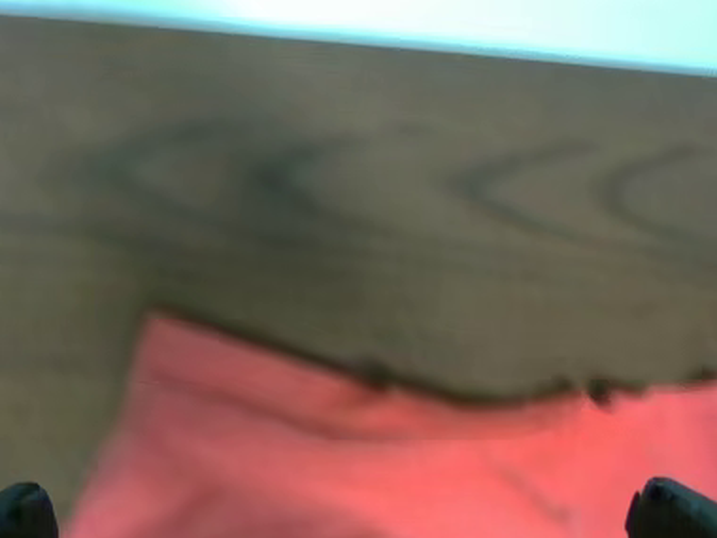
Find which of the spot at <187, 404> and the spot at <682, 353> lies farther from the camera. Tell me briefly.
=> The spot at <682, 353>, it's more distant.
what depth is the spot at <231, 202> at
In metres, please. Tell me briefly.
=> Maybe 0.330 m.
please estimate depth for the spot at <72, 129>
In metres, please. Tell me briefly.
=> 0.329 m or so.
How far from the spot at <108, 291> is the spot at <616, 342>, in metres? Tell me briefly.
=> About 0.271 m, straight-line.
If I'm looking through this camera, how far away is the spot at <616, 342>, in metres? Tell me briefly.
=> Looks like 0.343 m.
